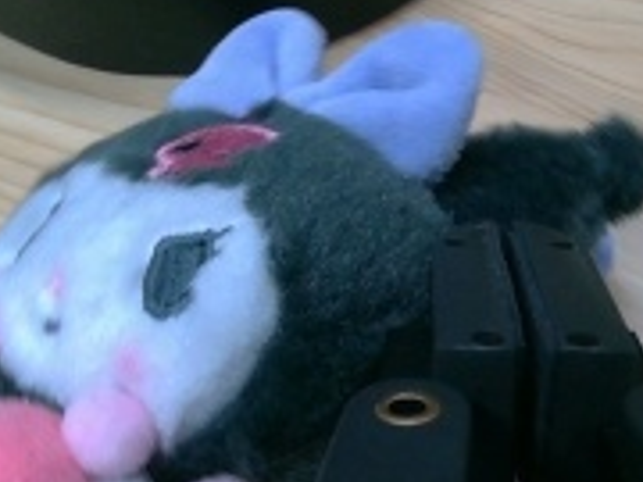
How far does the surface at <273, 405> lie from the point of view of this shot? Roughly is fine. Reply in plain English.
The camera is 86 millimetres from the surface at <273, 405>.

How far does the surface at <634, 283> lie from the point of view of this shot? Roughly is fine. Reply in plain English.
The camera is 135 millimetres from the surface at <634, 283>.

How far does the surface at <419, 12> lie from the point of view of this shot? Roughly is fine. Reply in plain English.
The camera is 186 millimetres from the surface at <419, 12>.

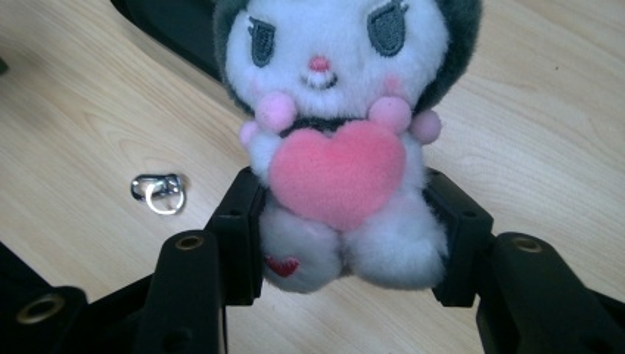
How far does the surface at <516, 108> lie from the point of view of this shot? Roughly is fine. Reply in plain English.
The camera is 248 millimetres from the surface at <516, 108>.

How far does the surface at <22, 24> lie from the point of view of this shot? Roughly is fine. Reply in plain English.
The camera is 313 millimetres from the surface at <22, 24>.

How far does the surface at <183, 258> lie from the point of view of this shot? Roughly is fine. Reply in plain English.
The camera is 64 millimetres from the surface at <183, 258>.

